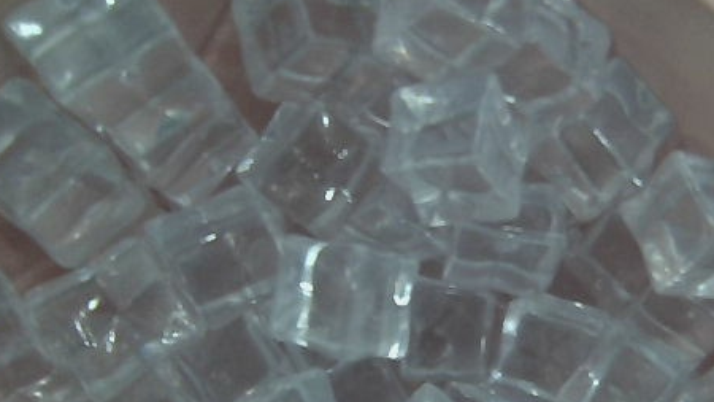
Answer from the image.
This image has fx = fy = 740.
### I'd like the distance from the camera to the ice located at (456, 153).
0.154 m.

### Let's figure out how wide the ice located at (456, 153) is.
0.031 m.

